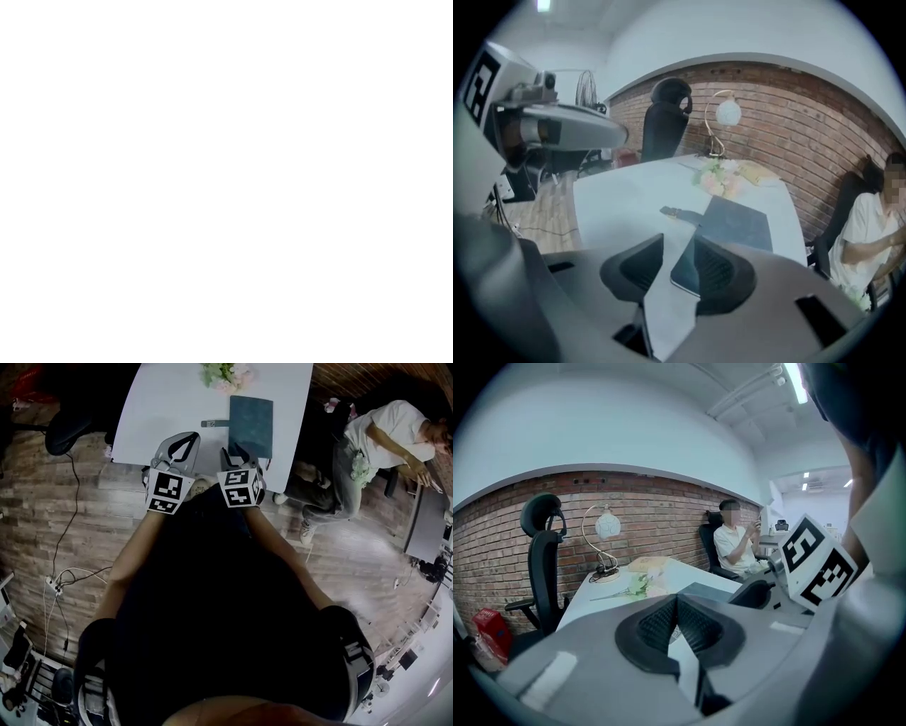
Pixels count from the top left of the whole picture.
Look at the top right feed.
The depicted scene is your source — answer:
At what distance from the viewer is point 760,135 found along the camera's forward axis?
21.20 inches

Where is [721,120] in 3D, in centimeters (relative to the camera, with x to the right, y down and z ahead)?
(21.2, -31.6, 48.6)

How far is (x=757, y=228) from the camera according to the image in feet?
0.647

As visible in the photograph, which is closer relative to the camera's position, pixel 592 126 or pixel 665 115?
pixel 592 126

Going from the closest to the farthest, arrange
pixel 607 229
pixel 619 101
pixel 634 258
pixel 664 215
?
pixel 634 258
pixel 607 229
pixel 664 215
pixel 619 101

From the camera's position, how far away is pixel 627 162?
1.438 metres

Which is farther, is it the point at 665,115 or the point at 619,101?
the point at 619,101

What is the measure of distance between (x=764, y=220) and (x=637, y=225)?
11.75 inches

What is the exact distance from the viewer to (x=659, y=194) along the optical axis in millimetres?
276

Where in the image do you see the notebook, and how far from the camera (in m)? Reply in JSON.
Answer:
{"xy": [737, 224], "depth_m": 0.207}

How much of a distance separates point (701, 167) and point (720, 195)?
0.233 m

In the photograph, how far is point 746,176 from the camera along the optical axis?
1.431ft

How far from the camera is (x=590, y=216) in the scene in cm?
17.8

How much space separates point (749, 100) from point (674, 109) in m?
0.489

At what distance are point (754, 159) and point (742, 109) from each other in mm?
332

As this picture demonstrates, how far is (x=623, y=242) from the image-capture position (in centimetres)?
15.1

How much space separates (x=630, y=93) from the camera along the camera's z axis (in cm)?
122.5

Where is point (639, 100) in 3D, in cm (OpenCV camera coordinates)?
(-51.9, -104.2, 114.2)
